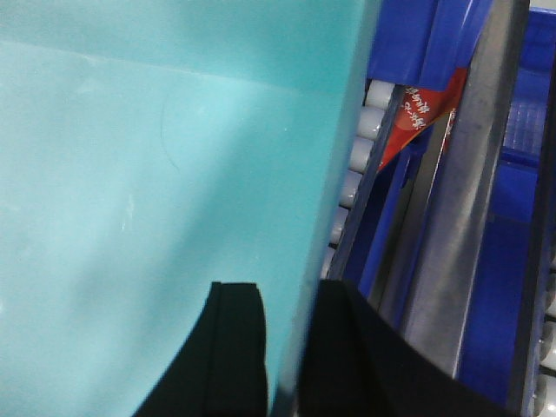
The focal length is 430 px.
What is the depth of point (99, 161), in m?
0.22
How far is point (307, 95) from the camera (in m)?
0.23
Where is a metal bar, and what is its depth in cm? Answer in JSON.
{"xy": [433, 327], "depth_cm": 28.0}
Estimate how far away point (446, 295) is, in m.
0.29
